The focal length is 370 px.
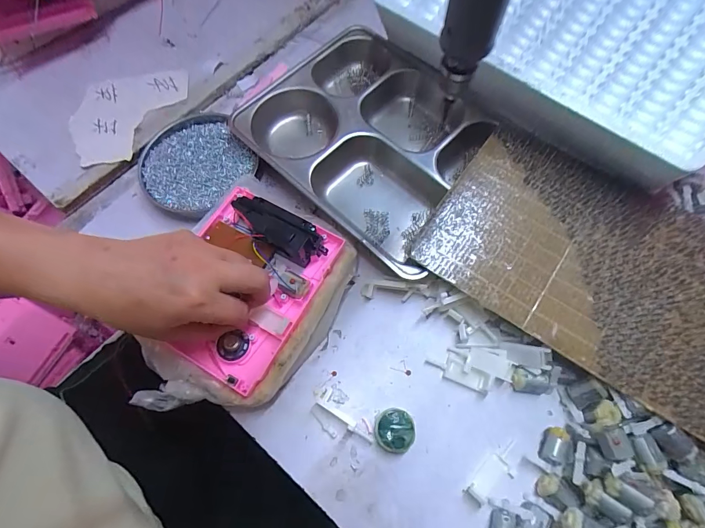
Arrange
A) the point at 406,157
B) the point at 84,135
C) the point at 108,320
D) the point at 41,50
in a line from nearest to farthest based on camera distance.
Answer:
the point at 108,320, the point at 406,157, the point at 84,135, the point at 41,50

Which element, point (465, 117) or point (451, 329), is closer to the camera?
point (451, 329)

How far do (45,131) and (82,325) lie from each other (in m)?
0.382

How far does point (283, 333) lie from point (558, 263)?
10.08 inches

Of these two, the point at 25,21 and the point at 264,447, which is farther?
the point at 25,21

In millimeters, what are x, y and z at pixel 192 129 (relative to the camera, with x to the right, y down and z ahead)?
(-192, -162, 440)

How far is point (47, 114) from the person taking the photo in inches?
19.07

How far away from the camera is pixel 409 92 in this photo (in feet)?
1.476

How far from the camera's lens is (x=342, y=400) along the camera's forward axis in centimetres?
33.5

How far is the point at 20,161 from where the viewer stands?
1.455 ft

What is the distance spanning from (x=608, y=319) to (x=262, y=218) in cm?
31.9

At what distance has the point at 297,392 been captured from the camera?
0.339 m

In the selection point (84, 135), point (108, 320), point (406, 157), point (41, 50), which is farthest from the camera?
point (41, 50)

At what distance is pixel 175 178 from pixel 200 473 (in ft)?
1.044

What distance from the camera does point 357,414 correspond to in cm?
32.9

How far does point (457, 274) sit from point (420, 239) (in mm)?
46

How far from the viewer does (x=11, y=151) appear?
45.0 centimetres

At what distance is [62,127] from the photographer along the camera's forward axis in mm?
467

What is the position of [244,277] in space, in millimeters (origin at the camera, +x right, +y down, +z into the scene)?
(-82, 10, 276)

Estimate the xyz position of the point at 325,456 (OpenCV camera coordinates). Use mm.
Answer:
(-23, 166, 316)

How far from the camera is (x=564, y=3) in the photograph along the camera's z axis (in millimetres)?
345

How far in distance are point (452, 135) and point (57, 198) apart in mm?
450

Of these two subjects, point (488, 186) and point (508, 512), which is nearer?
point (508, 512)
